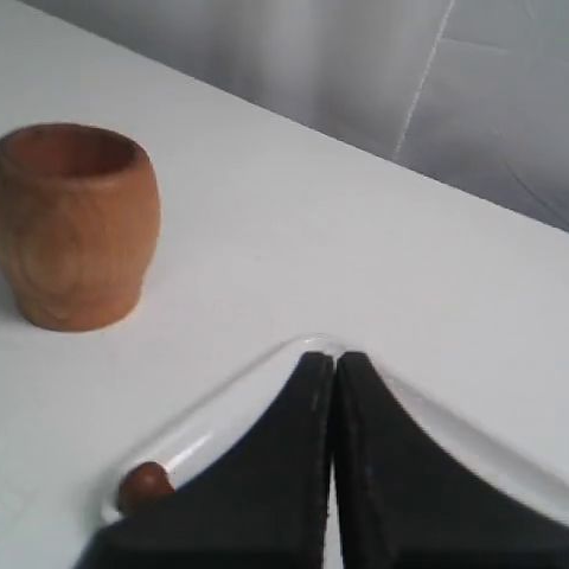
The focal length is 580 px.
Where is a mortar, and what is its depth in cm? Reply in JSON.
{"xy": [71, 224], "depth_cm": 33.5}
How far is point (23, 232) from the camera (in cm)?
33.4
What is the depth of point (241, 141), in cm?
71.0
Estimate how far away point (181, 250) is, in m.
0.49
